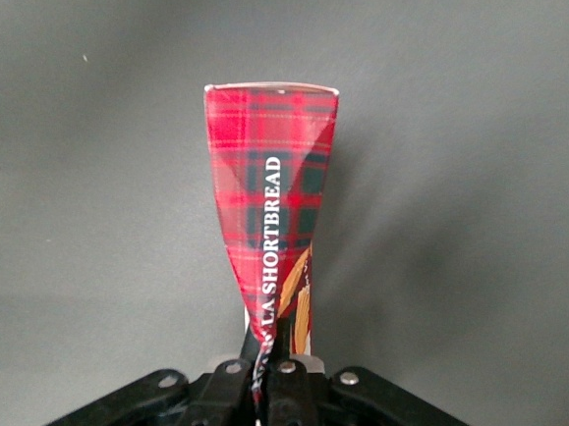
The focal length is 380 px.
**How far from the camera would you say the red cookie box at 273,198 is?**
~115 mm

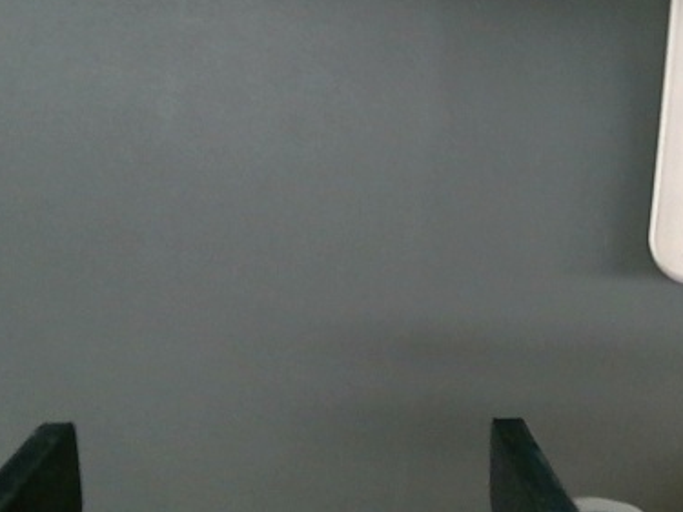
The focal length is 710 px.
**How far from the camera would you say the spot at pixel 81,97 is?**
~557 mm

